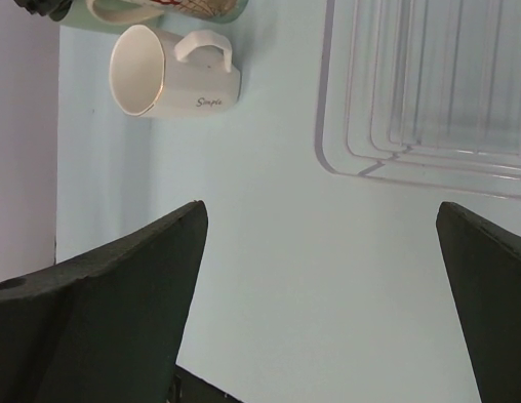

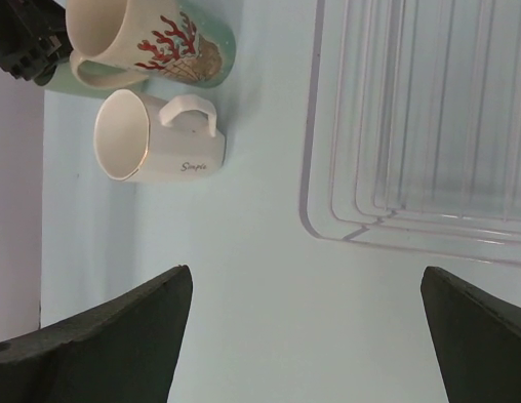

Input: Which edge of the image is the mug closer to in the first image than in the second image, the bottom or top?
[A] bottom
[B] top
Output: B
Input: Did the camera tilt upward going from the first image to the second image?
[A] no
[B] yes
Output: B
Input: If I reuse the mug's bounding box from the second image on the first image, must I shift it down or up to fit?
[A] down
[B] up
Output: B
